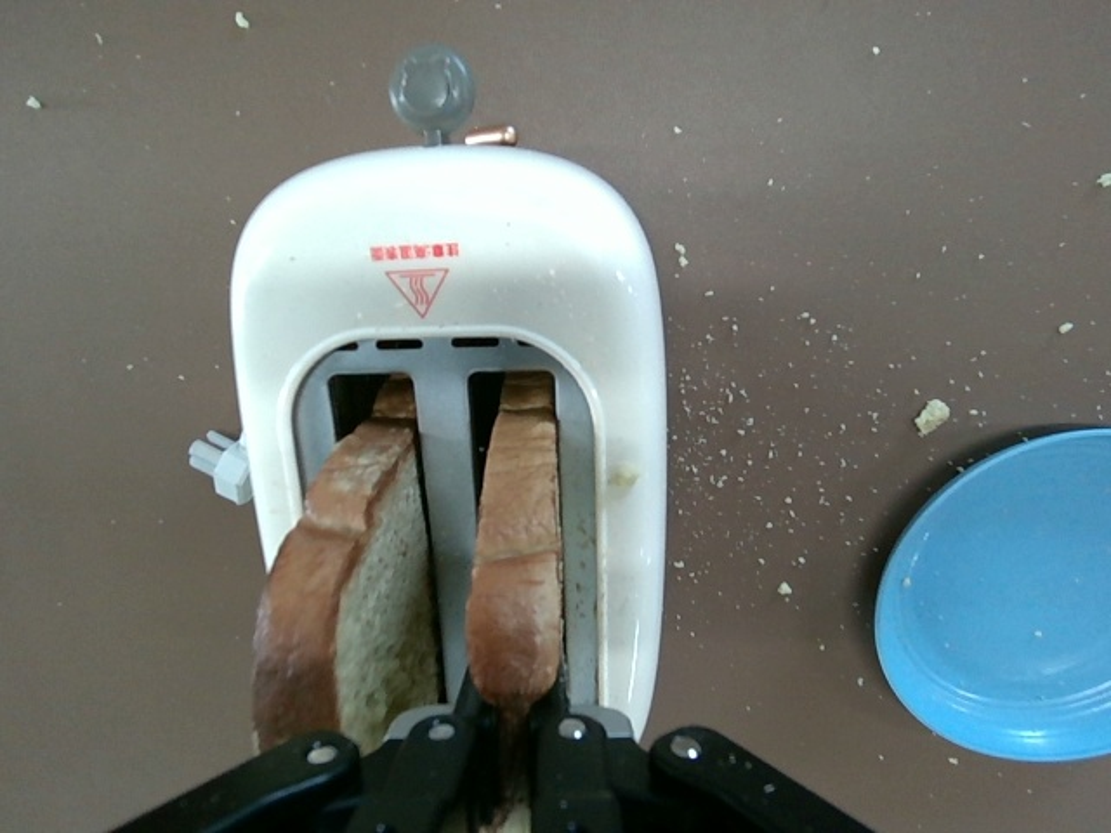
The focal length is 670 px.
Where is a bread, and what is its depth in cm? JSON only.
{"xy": [514, 606], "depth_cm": 13.6}
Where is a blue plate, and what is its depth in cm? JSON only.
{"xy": [993, 611], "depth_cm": 37.3}
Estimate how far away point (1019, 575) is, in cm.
36.5
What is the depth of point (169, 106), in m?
0.323
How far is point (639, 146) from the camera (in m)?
0.318
